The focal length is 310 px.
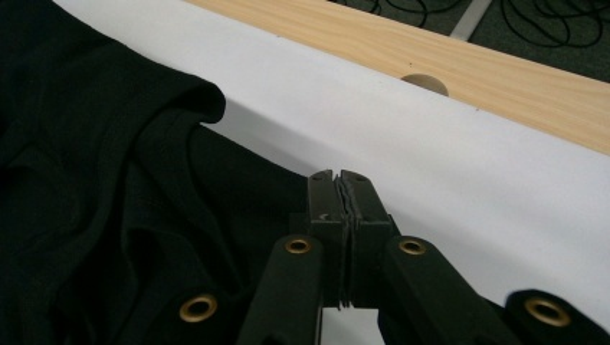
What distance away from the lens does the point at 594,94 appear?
0.27 m

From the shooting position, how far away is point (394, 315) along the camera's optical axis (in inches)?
2.47

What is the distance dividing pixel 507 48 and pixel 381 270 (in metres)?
1.46

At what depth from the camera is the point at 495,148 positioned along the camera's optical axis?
228 millimetres

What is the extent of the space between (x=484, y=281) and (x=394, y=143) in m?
0.11

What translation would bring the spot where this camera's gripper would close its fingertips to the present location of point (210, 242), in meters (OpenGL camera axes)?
(-0.060, -0.032, -0.058)

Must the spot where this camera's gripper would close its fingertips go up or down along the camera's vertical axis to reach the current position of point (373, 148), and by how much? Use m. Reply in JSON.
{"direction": "up", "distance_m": 0.025}

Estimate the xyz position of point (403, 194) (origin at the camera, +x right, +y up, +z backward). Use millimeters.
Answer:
(69, -16, -220)

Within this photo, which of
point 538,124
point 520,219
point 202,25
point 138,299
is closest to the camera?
point 138,299

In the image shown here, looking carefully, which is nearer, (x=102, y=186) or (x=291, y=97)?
(x=102, y=186)

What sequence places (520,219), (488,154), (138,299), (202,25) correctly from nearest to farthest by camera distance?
(138,299), (520,219), (488,154), (202,25)

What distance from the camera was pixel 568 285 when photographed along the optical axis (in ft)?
0.59

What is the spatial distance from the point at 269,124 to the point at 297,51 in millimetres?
90

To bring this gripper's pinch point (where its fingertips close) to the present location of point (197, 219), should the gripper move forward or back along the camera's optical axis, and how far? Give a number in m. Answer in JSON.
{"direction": "forward", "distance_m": 0.061}

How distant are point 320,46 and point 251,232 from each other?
23.8cm

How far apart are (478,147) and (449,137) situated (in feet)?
0.07

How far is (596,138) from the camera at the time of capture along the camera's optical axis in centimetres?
24.7

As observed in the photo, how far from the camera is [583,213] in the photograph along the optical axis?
0.20 m

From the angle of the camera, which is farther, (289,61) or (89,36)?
(289,61)

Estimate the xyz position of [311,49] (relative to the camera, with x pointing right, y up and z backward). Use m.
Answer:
(0.006, 0.119, -0.303)

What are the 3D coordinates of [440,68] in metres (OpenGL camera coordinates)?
(0.132, 0.101, -0.302)

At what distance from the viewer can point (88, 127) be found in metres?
0.19

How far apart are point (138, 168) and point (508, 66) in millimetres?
326

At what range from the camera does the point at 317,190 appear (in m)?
0.09

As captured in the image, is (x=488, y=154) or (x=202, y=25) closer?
(x=488, y=154)

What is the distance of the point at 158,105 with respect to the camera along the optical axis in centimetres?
18.1

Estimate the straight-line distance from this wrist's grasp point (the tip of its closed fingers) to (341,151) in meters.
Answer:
0.13
